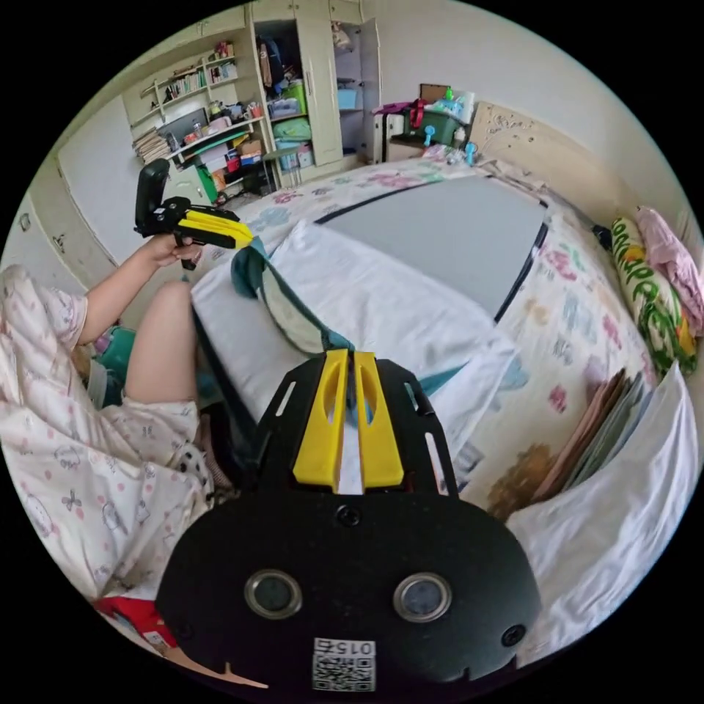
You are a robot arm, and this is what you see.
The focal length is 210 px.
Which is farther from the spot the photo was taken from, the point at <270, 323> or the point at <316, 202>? The point at <316, 202>
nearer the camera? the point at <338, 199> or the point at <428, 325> The point at <428, 325>
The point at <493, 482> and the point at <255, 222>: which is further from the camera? The point at <255, 222>
